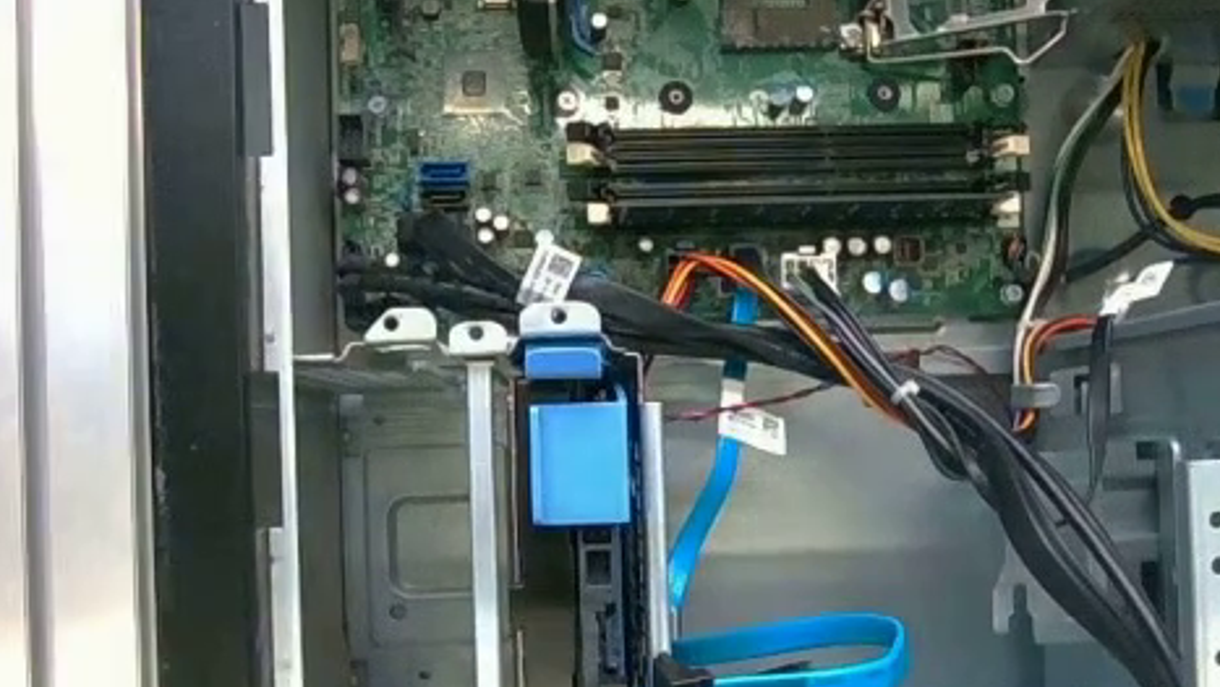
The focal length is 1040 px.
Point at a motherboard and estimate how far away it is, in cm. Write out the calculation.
Position in the image: (769, 16)
Endpoints: (335, 53), (1017, 53)
Span in pixels = 1017 - 335 = 682 px
Real span ~ 23.5 cm
Depth = focal length * real span / span in pixels = 1040 * 23.5 / 682 = 35.8 cm
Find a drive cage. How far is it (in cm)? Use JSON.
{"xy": [484, 568], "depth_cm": 22.4}
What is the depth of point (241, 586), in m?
0.205
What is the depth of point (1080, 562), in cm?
26.6
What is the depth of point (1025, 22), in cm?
35.0
